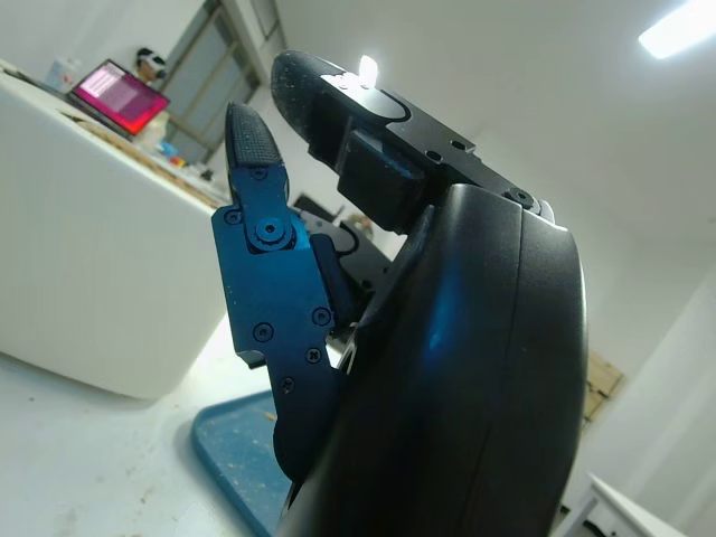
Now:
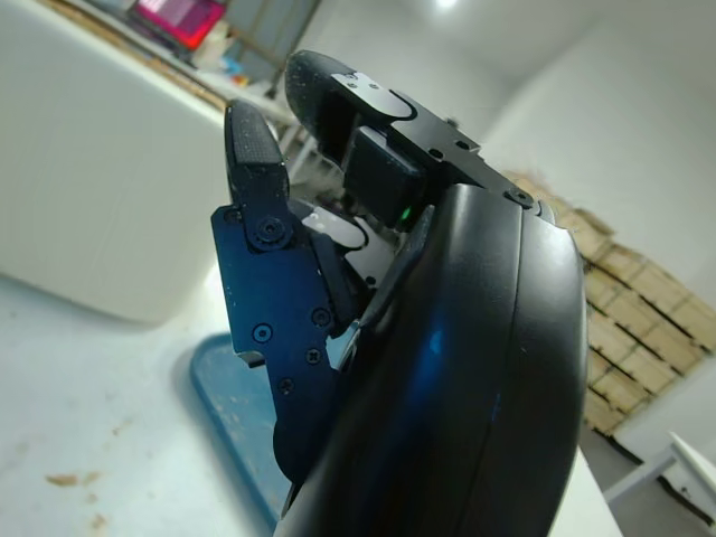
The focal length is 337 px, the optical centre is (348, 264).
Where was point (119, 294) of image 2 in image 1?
[127, 374]
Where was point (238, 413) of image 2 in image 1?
[238, 476]
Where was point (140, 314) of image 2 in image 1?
[142, 392]
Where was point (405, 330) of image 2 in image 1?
on the gripper
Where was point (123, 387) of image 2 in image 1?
[138, 460]
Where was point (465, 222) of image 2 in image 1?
on the gripper
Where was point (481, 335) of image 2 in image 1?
on the gripper
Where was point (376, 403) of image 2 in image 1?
on the gripper
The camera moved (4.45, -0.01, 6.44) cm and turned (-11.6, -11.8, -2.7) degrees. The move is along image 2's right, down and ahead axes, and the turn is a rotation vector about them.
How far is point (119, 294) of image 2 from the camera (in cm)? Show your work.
Match in image 1: (127, 374)
Lens distortion: small
Corrected for the turn = (127, 374) rotated by (11.6, 11.8, 2.7) degrees = (219, 288)
Parallax in x = 219 - 119 = 100 px
Pixels from centre = 219 - 348 = -129 px
Depth = (focal length × move right - pixels from centre × move ahead) / parallax = (337 × 4.45 - (-129) × 6.44) / 100 = (1499.65 - (-830.76)) / 100 = 2330.41 / 100 = 23.3 cm
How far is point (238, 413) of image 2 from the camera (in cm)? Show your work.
Match in image 1: (238, 476)
Lens distortion: small
Corrected for the turn = (238, 476) rotated by (11.6, 11.8, 2.7) degrees = (311, 381)
Parallax in x = 311 - 238 = 73 px
Pixels from centre = 311 - 348 = -37 px
Depth = (focal length × move right - pixels from centre × move ahead) / parallax = (337 × 4.45 - (-37) × 6.44) / 73 = (1499.65 - (-238.28)) / 73 = 1737.93 / 73 = 23.8 cm
